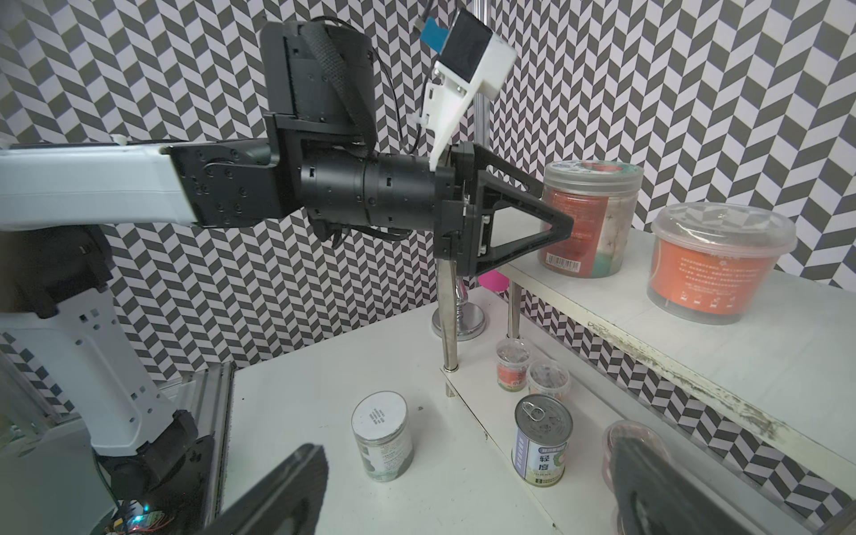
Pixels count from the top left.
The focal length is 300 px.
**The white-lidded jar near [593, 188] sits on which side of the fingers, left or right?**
right

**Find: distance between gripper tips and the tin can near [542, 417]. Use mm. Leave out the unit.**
342

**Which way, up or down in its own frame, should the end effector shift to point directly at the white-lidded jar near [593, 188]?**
up

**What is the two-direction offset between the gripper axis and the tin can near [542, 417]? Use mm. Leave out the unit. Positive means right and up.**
117, -238

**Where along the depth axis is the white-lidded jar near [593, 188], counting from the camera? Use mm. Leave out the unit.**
243

